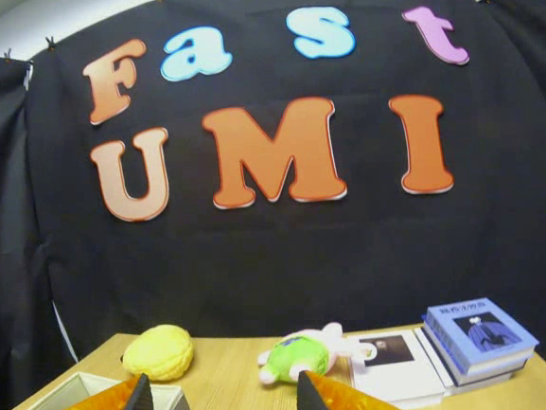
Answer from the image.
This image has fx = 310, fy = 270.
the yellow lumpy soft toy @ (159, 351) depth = 0.542 m
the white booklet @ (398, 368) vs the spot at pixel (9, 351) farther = the spot at pixel (9, 351)
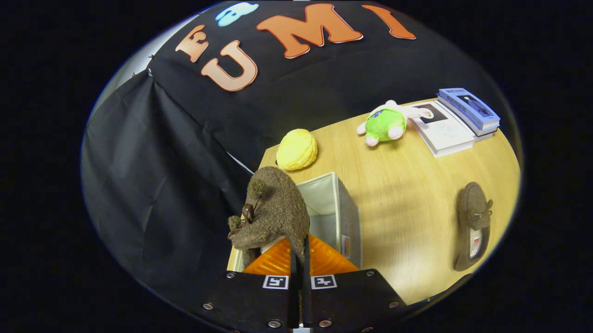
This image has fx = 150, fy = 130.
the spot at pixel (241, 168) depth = 1.010 m
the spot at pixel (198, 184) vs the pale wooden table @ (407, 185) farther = the spot at pixel (198, 184)
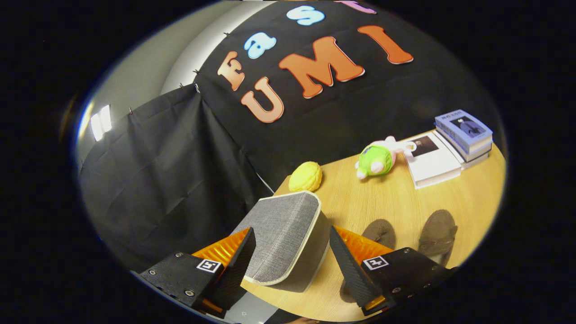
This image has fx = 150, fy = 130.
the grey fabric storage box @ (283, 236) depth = 0.236 m
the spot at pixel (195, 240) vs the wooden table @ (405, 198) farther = the spot at pixel (195, 240)
